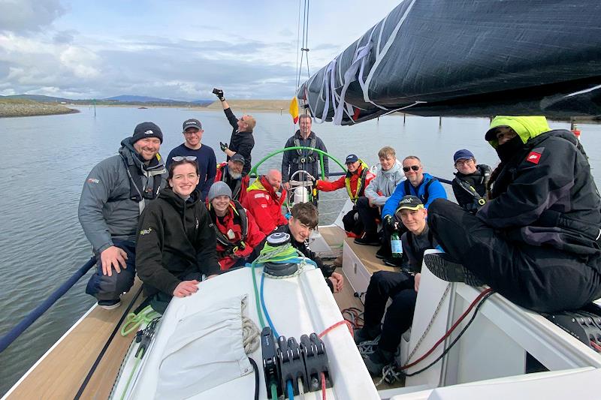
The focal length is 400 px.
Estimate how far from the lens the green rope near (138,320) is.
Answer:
8.0 feet.
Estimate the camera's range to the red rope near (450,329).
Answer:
5.8 feet.
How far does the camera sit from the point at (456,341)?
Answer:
5.7 feet.
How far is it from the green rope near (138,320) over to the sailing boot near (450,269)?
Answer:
6.0 feet.
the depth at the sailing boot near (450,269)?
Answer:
5.7 feet.
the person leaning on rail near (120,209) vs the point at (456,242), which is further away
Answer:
The person leaning on rail near (120,209).
